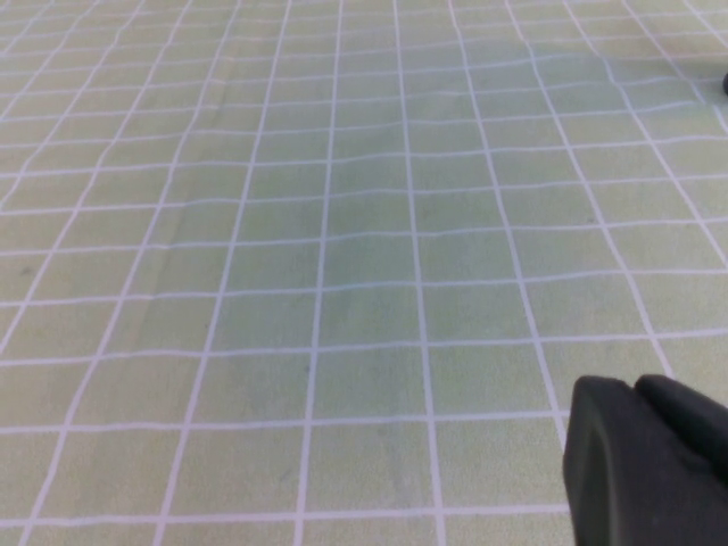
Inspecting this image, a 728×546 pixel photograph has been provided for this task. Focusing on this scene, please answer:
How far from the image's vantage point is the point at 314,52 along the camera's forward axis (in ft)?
1.73

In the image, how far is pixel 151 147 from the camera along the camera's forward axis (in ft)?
1.48

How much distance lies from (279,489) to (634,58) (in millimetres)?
366

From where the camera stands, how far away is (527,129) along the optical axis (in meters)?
0.41

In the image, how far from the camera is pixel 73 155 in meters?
0.46

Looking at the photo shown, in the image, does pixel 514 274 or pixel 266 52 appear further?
pixel 266 52

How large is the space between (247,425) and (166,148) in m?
0.24

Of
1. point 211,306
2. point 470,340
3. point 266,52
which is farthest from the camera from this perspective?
point 266,52

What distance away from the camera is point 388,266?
13.25 inches

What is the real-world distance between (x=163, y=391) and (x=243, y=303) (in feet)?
0.19

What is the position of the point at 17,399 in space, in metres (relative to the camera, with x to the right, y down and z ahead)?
(-0.154, 0.053, 0.308)

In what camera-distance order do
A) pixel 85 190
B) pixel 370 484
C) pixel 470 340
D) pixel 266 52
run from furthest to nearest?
pixel 266 52 → pixel 85 190 → pixel 470 340 → pixel 370 484

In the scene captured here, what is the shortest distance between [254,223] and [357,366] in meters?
0.12

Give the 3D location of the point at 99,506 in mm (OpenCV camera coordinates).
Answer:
(-100, 85, 260)

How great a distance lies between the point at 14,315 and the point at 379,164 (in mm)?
210

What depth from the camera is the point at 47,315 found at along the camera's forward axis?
1.134ft

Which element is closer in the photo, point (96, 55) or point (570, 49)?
point (570, 49)

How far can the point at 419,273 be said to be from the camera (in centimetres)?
32.9

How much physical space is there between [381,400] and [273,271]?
0.10 metres

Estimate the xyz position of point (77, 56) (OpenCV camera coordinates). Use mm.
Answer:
(-239, -185, 578)

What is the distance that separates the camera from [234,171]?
0.42 m

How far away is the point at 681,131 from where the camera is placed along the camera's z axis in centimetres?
38.8

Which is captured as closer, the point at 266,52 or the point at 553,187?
the point at 553,187
